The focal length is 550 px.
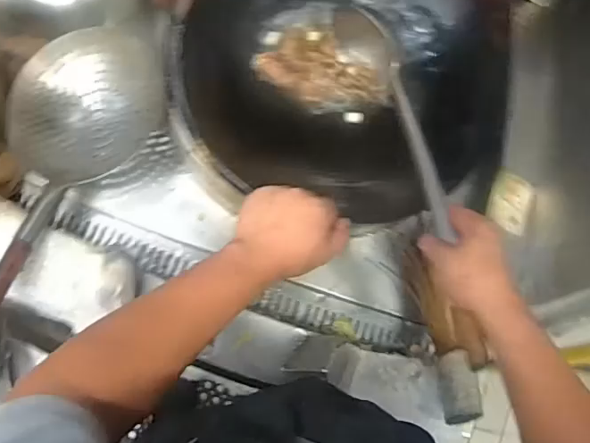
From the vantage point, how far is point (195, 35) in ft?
2.165

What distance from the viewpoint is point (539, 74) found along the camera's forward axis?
794mm

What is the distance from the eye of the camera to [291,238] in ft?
1.671

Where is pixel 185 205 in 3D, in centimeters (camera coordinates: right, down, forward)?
(-15.2, -2.2, 75.4)

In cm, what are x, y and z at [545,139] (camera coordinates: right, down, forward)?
(37.7, -10.7, 75.4)

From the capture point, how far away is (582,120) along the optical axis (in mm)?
652

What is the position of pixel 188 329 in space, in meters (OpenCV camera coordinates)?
(-0.084, 0.089, 0.436)

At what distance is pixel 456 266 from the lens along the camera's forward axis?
1.631 feet

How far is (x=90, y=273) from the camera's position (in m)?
0.579

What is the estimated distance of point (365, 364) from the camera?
0.661 metres

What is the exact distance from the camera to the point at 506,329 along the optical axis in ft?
1.451

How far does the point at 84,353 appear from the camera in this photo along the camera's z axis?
373 mm
